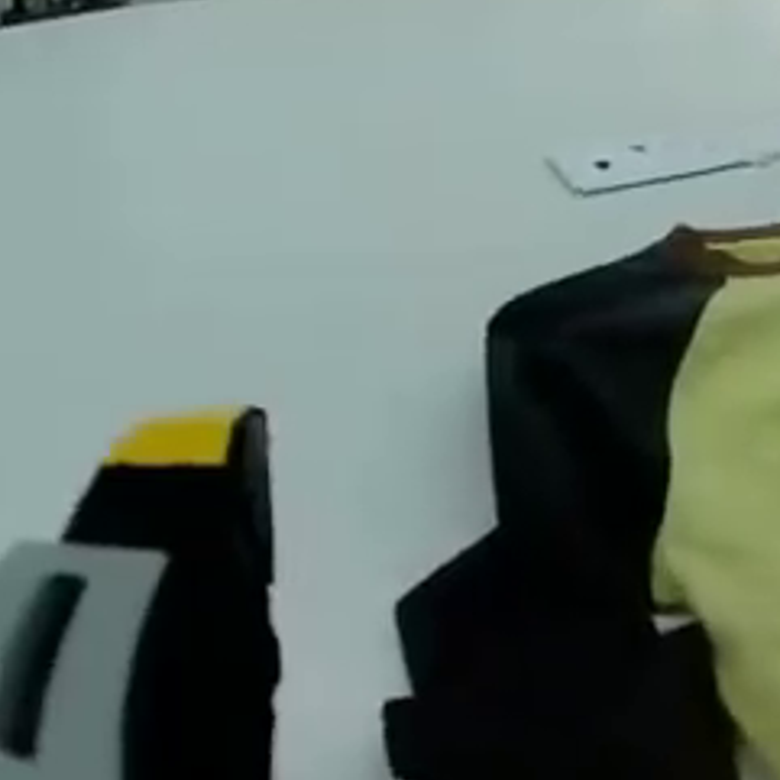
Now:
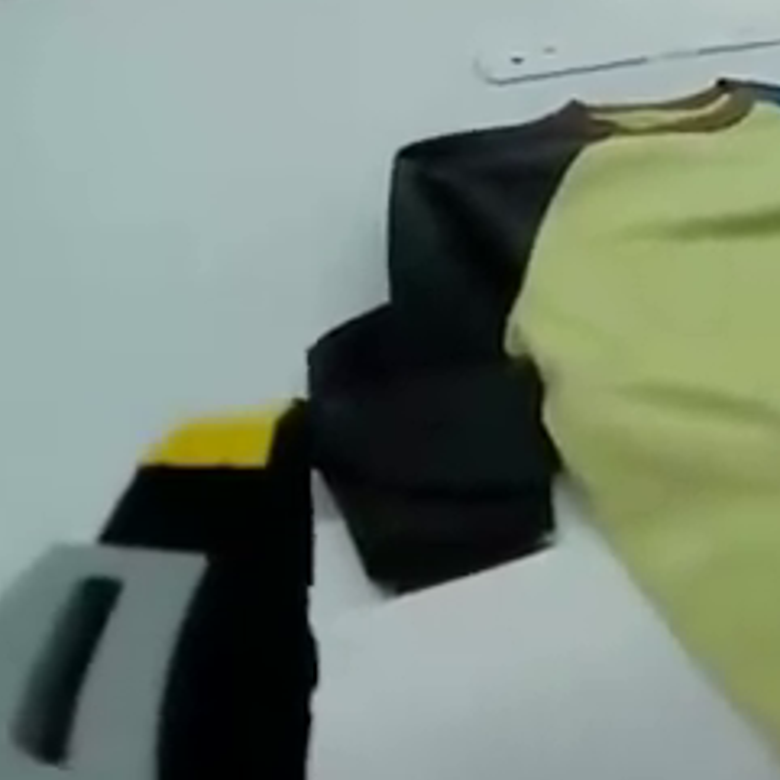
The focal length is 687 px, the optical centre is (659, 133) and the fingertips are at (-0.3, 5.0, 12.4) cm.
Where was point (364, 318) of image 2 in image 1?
[471, 552]
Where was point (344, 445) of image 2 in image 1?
[462, 736]
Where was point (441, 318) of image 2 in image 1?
[561, 555]
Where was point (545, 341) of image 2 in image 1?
[699, 577]
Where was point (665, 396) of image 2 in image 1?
out of view
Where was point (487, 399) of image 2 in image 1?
[641, 669]
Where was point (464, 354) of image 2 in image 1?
[592, 604]
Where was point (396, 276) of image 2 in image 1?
[503, 487]
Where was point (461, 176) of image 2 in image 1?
[571, 347]
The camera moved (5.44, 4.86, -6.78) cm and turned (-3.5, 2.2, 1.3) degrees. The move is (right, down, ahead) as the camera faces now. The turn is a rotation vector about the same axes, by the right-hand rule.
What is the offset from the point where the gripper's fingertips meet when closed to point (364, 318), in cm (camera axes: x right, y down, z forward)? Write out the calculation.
Same point in image 1: (471, 552)
Lens distortion: too large to triangulate
Estimated depth ≈ 25.4 cm
Right of the camera ≈ -12.0 cm
Down from the camera ≈ 7.6 cm
Offset = (right, down, depth) - fingertips = (-12.0, 7.6, 25.4) - (-0.3, 5.0, 12.4) = (-11.7, 2.6, 13.0) cm
Would the fingertips close on that exact spot? no
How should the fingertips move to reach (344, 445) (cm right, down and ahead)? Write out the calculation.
Same point in image 1: (462, 736)
Lens distortion: too large to triangulate
Estimated depth ≈ 19.7 cm
Right of the camera ≈ -10.6 cm
Down from the camera ≈ 10.5 cm
Offset = (right, down, depth) - fingertips = (-10.6, 10.5, 19.7) - (-0.3, 5.0, 12.4) = (-10.3, 5.5, 7.3) cm
Would the fingertips close on that exact spot? no
